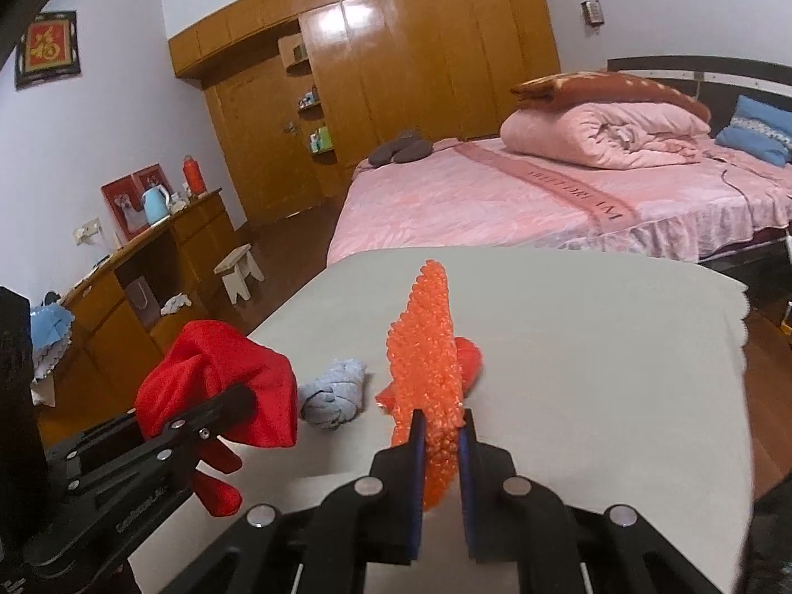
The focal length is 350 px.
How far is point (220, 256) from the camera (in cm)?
196.4
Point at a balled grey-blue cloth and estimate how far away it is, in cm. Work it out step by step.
Pixel: (333, 393)
Edges: (321, 373), (352, 420)
Size in the image = √((352 − 321)² + (420 − 373)²) = 56 px
Actual size ≈ 4.5 cm
Distance = focal length × actual size ÷ size in the image = 350 × 4.5 ÷ 56 = 28.1 cm
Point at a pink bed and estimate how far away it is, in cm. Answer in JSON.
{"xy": [553, 192], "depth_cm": 81.2}
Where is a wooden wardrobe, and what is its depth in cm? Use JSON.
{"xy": [412, 63], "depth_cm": 234.8}
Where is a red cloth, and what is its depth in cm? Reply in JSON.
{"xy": [214, 378], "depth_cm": 15.5}
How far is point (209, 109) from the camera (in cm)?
252.3
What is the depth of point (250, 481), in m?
0.240
